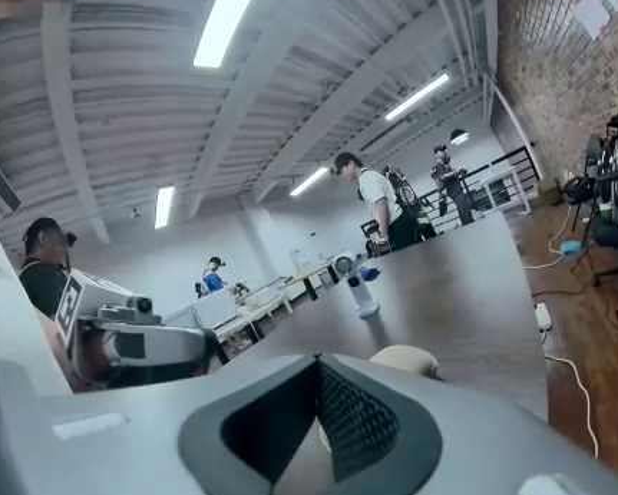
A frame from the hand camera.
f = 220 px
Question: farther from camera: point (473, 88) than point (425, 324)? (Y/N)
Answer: Y

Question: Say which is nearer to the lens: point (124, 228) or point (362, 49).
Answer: point (362, 49)

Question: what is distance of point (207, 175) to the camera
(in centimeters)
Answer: 310 cm

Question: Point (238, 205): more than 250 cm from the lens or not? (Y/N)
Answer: Y

